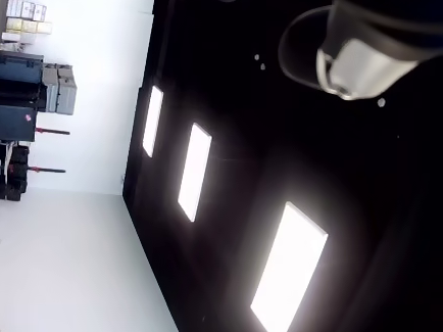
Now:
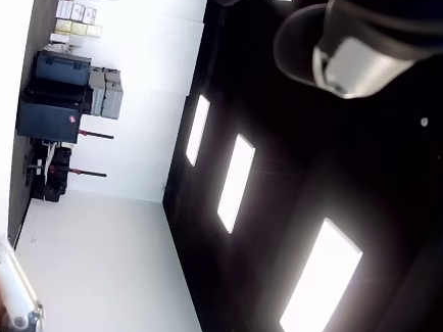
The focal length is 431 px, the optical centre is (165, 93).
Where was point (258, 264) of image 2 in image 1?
[223, 250]
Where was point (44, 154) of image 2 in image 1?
[2, 154]
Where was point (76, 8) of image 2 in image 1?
[25, 6]
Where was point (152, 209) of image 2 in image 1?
[113, 202]
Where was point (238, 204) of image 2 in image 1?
[198, 193]
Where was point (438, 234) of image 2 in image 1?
[403, 212]
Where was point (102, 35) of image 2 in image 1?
[53, 31]
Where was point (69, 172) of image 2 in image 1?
[28, 170]
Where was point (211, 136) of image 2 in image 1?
[167, 126]
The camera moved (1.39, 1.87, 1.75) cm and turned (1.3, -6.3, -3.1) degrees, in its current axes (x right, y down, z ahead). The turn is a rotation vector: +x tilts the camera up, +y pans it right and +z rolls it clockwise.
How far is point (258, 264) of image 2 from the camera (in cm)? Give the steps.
In image 1: (223, 250)
Lens distortion: too large to triangulate
Depth ≈ 516.0 cm
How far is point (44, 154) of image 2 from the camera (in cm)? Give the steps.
In image 1: (2, 154)
Lens distortion: too large to triangulate
Depth ≈ 714.1 cm
